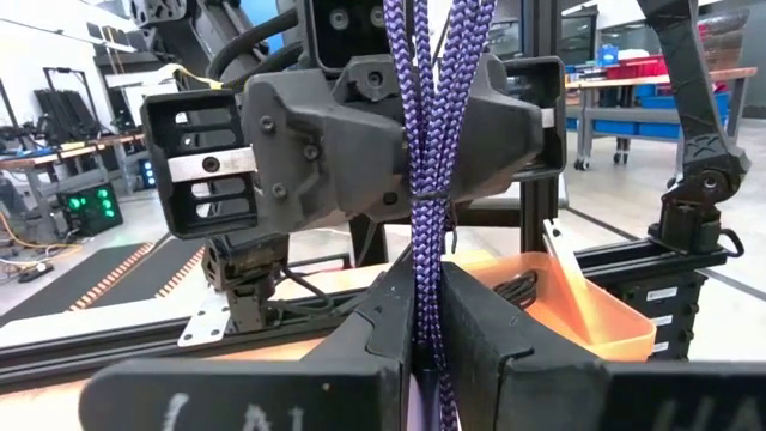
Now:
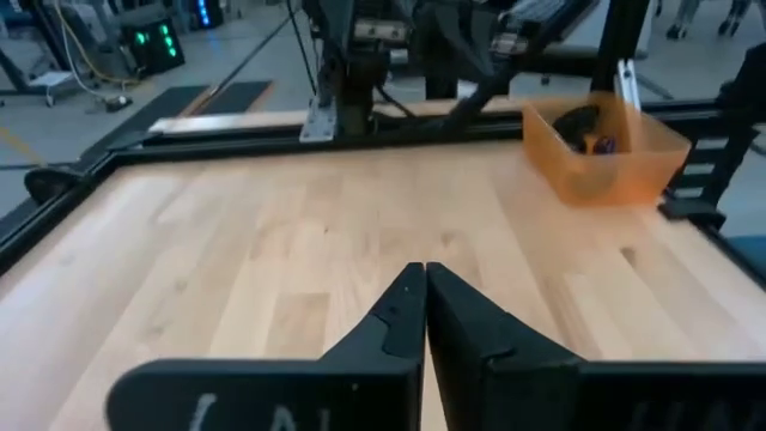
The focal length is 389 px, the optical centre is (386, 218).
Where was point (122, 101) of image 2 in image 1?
[41, 268]
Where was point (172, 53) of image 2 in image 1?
[110, 214]
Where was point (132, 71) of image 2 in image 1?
[61, 235]
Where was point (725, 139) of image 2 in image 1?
[674, 286]
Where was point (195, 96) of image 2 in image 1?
[128, 256]
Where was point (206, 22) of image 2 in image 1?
[152, 182]
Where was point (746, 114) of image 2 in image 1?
[685, 259]
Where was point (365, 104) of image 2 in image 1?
[261, 294]
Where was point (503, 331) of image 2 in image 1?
on the gripper
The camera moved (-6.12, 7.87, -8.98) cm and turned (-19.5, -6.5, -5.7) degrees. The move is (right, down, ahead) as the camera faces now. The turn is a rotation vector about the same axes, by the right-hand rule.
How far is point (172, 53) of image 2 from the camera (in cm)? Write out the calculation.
Same point in image 1: (110, 214)
Lens distortion: small
Without the rotation = (110, 214) rotated by (19.5, 6.5, 5.7) degrees = (163, 55)
Disparity in x = 163 - 172 = -9 px, too small to triangulate
Estimated depth: about 414.7 cm
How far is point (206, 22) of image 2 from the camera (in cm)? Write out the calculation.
Same point in image 1: (152, 182)
Lens distortion: small
Without the rotation = (152, 182) rotated by (19.5, 6.5, 5.7) degrees = (200, 22)
Disparity in x = 200 - 206 = -6 px, too small to triangulate
Estimated depth: about 513.4 cm
